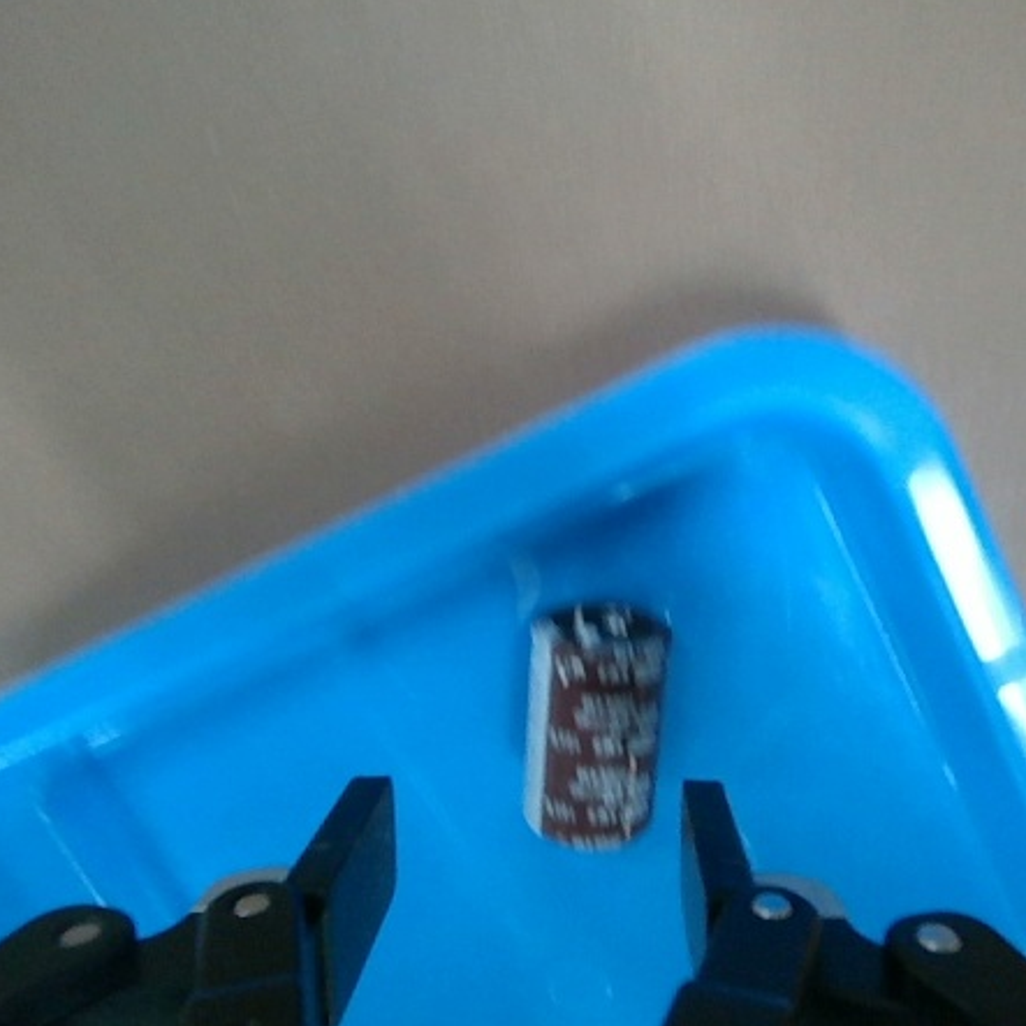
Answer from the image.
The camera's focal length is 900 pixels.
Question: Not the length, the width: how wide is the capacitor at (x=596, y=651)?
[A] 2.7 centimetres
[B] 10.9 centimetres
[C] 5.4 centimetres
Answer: [A]

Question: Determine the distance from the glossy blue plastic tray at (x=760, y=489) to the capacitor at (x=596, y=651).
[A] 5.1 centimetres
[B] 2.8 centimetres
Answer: [A]

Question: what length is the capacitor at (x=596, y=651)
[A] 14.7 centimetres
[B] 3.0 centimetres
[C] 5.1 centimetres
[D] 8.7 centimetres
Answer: [C]

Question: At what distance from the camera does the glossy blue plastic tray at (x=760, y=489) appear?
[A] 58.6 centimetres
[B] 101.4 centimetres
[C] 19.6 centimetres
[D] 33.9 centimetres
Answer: [C]

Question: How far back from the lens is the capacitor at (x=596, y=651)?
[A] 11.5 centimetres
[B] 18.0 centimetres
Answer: [B]

